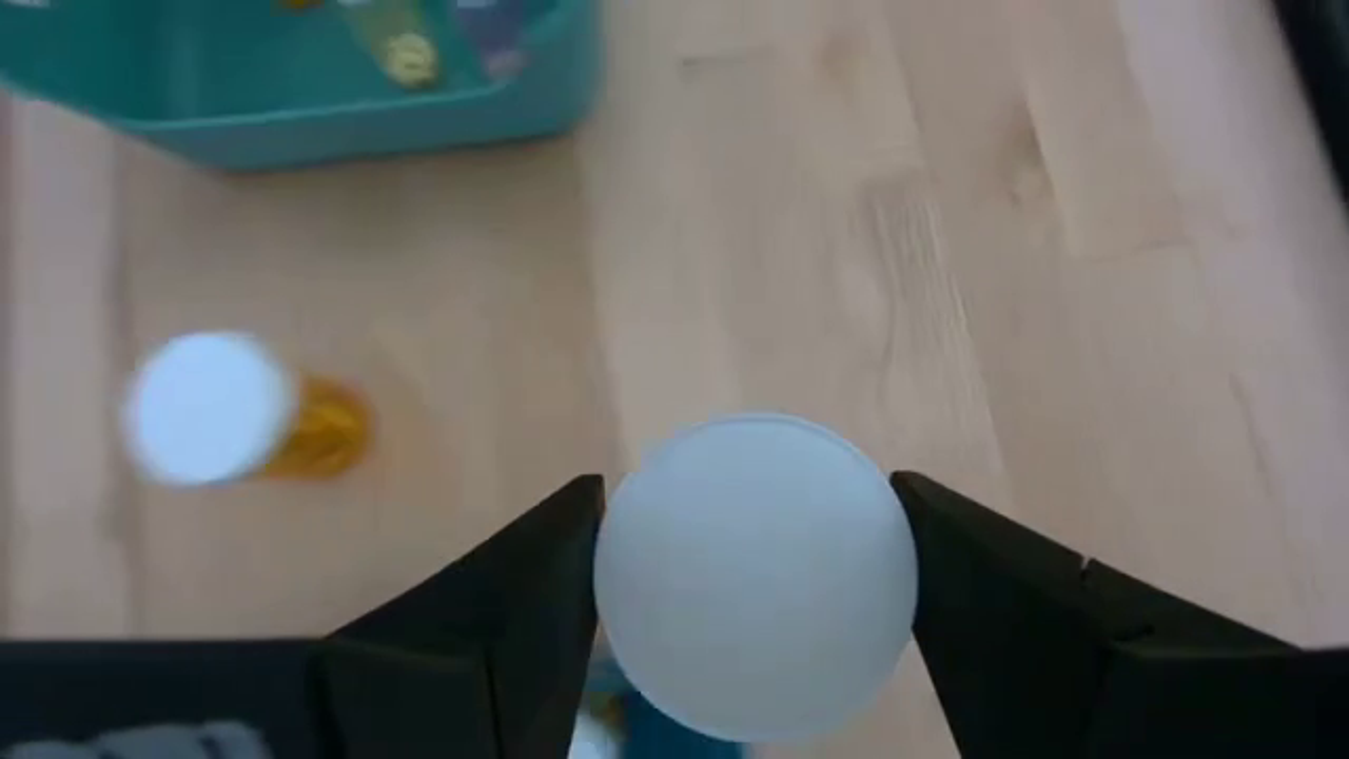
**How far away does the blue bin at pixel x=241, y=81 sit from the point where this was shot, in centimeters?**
roughly 28.6 cm

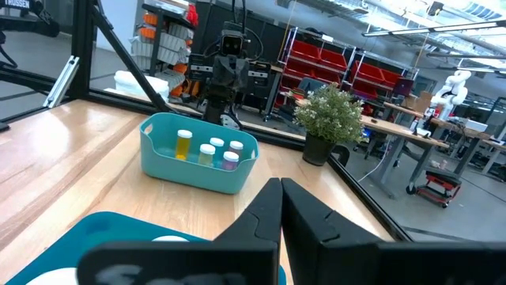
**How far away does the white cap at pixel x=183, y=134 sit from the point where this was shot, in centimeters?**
roughly 47.8 cm

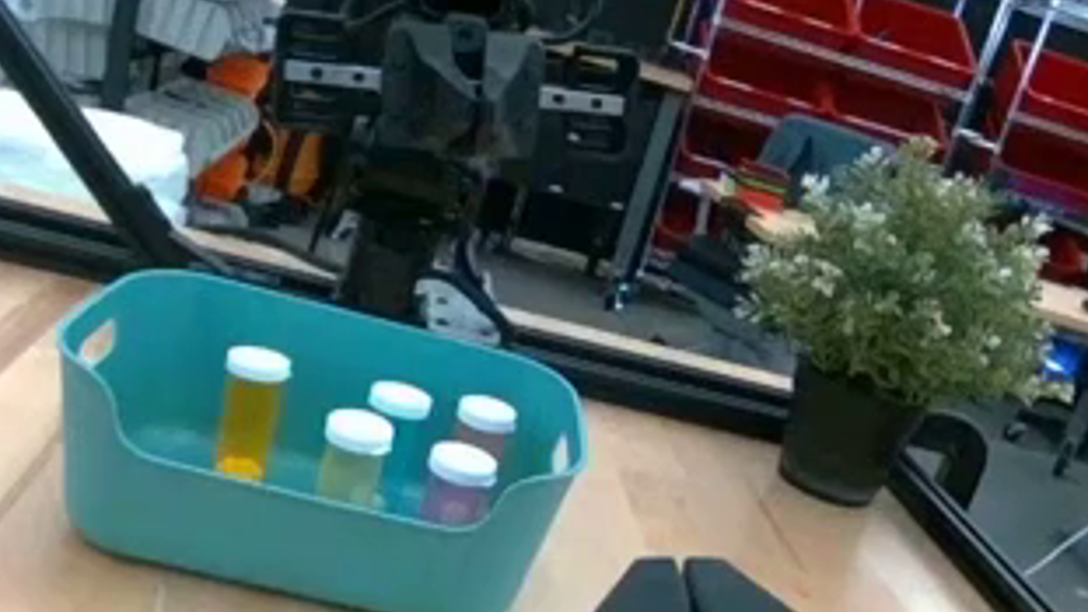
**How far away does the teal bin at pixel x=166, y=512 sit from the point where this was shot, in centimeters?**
roughly 41.0 cm

